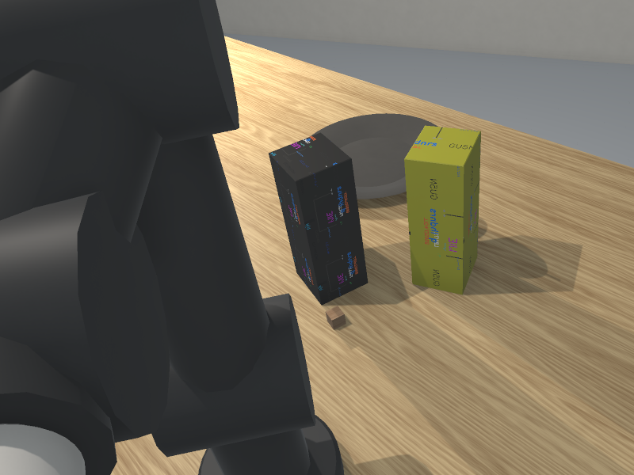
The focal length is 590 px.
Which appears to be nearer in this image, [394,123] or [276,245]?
[276,245]

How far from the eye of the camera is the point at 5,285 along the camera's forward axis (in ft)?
0.67

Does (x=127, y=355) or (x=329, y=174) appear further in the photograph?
(x=329, y=174)

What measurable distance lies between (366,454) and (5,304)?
463 mm

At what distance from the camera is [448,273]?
722 millimetres

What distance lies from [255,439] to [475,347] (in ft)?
1.02

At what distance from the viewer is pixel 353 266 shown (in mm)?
746

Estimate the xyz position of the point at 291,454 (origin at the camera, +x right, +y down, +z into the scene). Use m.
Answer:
(-0.022, 0.186, 0.504)

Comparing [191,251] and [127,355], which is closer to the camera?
[127,355]

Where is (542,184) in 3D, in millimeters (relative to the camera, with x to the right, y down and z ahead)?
(338, -79, 881)

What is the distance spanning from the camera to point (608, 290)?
0.71m

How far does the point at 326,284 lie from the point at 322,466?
0.25 meters

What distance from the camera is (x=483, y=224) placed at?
83.2cm

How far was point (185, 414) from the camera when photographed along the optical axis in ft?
1.37

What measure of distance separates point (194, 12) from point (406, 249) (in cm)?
60.9

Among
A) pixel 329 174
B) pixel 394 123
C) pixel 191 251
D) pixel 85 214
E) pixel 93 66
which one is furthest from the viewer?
pixel 394 123

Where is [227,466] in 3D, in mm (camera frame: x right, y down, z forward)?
(-75, 193, 495)

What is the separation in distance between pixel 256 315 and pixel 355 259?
0.35 metres

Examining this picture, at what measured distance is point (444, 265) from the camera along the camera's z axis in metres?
0.72

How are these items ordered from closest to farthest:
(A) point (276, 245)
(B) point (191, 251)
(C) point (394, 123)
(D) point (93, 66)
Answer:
(D) point (93, 66) < (B) point (191, 251) < (A) point (276, 245) < (C) point (394, 123)

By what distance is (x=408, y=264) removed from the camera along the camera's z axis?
2.598ft

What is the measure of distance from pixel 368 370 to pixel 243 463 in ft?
0.73

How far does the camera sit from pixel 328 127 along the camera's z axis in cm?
106.9
